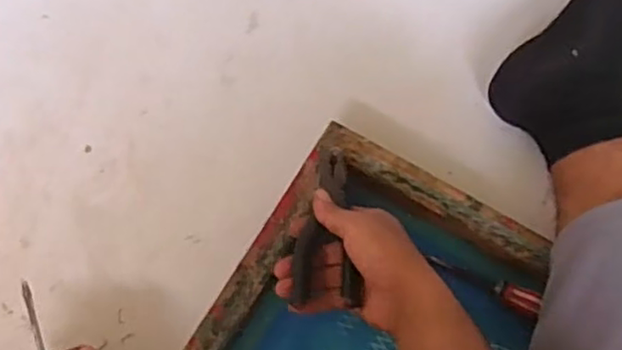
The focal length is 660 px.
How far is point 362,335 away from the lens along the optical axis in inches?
23.12

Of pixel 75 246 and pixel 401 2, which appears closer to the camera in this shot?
pixel 75 246

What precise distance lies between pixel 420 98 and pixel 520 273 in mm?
199

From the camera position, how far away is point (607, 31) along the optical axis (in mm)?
590

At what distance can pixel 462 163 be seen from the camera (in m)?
0.629

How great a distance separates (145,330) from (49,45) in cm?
29.8

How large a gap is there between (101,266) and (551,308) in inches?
15.87

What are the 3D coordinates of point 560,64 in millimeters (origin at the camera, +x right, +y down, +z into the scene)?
(222, -97, 590)

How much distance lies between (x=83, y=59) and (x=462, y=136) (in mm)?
378

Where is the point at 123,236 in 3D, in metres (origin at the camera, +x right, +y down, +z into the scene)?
(-0.177, 0.059, 0.623)

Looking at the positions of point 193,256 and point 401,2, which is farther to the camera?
point 401,2

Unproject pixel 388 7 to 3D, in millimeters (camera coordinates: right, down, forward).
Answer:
(79, -168, 686)

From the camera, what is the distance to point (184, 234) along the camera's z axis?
0.621 m

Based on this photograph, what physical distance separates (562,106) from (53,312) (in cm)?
49.7

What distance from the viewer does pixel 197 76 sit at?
66.4cm

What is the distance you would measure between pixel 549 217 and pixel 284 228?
24.1cm

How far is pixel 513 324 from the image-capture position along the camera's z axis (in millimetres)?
578

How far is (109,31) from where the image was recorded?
2.201ft

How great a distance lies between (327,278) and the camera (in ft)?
1.788

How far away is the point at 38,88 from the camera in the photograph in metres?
0.658
